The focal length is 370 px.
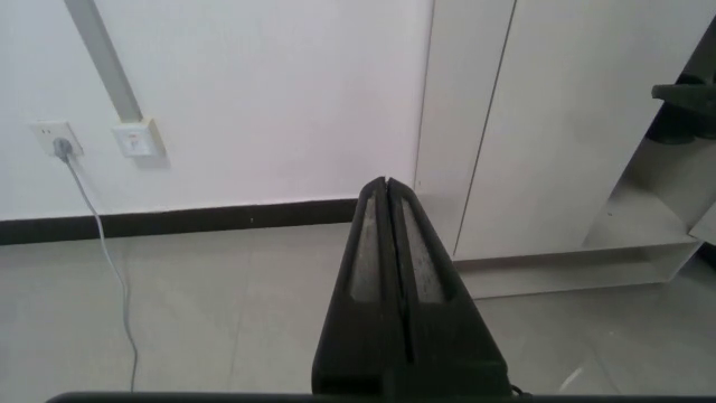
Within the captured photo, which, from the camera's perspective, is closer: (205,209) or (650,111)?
(650,111)

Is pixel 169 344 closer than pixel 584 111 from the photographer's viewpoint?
No

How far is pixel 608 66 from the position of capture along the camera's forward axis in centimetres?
39.3

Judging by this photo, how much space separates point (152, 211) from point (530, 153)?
2.209ft

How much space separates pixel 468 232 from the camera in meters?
0.535

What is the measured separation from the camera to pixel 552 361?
23.63 inches

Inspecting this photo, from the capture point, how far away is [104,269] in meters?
0.692

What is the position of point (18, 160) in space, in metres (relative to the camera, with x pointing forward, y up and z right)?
(0.626, 0.073, -0.585)

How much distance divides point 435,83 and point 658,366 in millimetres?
615

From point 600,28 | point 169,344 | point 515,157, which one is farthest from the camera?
point 169,344

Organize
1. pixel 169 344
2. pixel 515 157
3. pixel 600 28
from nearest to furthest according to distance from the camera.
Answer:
pixel 600 28 → pixel 515 157 → pixel 169 344

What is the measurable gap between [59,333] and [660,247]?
1095mm

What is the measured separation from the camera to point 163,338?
60.7cm

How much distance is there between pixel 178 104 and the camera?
0.598 m

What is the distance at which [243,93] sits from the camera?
0.598 meters

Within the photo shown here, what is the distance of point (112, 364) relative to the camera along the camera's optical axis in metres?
0.578

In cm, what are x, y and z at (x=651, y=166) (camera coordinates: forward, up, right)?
(67.6, 6.9, 55.5)

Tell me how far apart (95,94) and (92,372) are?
0.439 m

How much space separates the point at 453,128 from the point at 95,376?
25.57 inches

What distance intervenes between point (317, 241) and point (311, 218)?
0.048 metres

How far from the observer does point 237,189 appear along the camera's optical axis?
0.707 meters

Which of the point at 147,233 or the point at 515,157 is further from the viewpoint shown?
the point at 147,233

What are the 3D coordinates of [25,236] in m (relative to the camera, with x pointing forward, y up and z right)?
(0.712, -0.067, -0.653)
